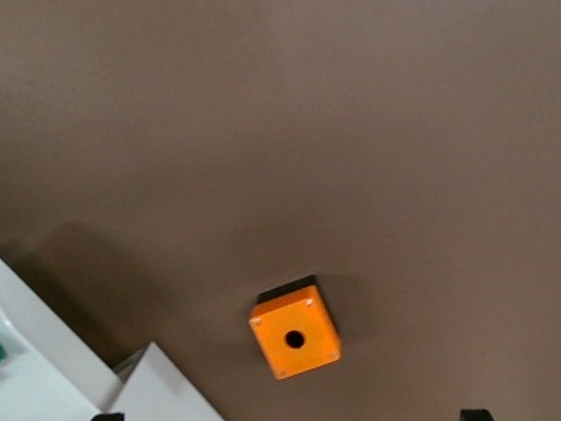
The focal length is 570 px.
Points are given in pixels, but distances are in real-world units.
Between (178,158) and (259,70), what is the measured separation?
128 millimetres

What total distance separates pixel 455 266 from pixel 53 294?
0.465m

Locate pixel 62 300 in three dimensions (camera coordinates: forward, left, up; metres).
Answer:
(0.684, 0.254, -0.105)

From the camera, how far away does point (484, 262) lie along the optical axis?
0.609 meters

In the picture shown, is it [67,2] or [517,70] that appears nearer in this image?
[517,70]

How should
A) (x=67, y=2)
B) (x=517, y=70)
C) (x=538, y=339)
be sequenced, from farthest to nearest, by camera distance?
(x=538, y=339), (x=67, y=2), (x=517, y=70)

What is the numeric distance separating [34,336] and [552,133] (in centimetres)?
54.9

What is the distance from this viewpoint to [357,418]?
26.96 inches

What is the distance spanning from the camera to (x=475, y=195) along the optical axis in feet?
1.933

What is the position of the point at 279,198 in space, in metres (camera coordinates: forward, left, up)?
(0.617, 0.000, 0.014)

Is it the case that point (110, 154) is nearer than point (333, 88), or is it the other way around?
point (333, 88)

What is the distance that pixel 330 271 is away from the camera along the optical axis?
0.634 metres

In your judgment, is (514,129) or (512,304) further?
(512,304)

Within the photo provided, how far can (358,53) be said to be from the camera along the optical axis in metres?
0.563

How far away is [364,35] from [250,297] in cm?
31.3

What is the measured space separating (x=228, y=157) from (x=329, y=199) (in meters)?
0.117

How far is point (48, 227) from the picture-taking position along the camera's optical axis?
659mm

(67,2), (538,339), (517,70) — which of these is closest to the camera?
(517,70)

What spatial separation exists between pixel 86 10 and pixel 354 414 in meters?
0.541

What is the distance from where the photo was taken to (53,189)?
646 mm

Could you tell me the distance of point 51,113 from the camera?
0.621 metres

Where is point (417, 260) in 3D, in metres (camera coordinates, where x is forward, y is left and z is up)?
(0.619, -0.152, -0.056)

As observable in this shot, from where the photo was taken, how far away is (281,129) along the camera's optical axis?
1.954 feet
